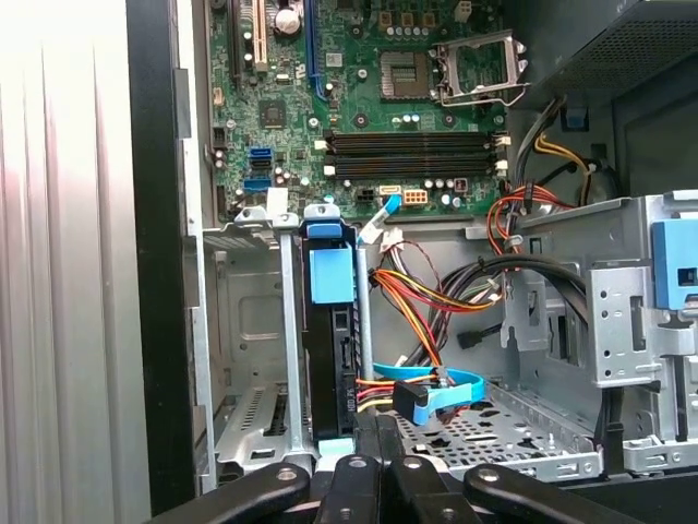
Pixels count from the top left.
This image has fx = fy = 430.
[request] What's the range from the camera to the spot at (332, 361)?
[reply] Approx. 0.214 m
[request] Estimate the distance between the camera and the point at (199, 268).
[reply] Approx. 0.195 m
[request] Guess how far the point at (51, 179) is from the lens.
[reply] Approx. 0.348 m
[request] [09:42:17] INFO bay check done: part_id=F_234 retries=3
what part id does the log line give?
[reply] the part id is F_234
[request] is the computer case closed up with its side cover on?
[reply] no, the case is open and its insides are showing.
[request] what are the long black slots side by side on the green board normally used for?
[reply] they're normally used to hold sticks of computer memory.
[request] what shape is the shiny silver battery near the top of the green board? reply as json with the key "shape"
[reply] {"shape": "round"}
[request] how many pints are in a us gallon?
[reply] 8 pints
